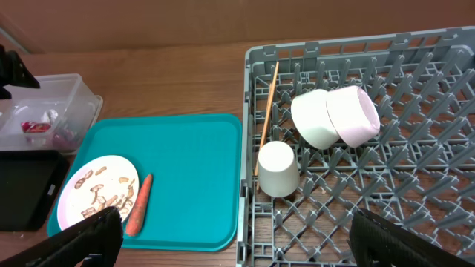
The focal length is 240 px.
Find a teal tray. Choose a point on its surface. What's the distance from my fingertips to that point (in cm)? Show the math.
Where the fingertips would meet: pixel (235, 220), depth ~ 9.5 cm
Teal tray: pixel (182, 147), depth ~ 56.8 cm
Forward = object depth - fingertip depth = 56.8 - 9.5 = 47.3 cm
Right of the fingertips ~ -12.5 cm
Down from the fingertips ~ 0.2 cm
Distance = sqrt(forward**2 + right**2 + down**2) = sqrt(47.3**2 + (-12.5)**2 + 0.2**2) = 48.9 cm
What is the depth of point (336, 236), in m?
0.414
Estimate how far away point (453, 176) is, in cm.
37.5
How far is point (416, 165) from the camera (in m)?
0.444
